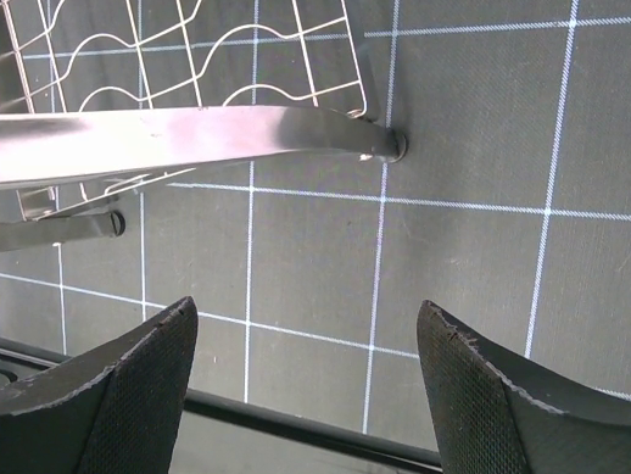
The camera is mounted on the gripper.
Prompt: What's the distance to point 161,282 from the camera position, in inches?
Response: It's about 16.4 inches away.

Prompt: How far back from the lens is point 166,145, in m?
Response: 0.157 meters.

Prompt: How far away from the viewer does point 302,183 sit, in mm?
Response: Roughly 353 millimeters.

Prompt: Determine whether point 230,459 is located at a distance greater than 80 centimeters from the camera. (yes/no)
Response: No

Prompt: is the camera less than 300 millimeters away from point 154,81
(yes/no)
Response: No

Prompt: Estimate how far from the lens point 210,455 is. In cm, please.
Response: The camera is 41.7 centimeters from point 210,455.

